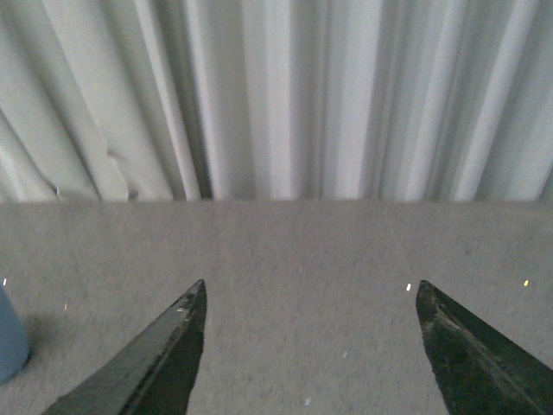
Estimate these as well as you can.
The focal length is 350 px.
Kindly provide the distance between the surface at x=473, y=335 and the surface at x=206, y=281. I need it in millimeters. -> 452
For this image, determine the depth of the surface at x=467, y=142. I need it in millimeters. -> 629
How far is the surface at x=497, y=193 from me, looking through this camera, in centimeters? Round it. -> 70
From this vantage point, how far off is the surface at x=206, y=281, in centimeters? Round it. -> 50
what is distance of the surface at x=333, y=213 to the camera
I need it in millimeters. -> 636
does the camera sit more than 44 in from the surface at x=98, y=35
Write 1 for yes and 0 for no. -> 0
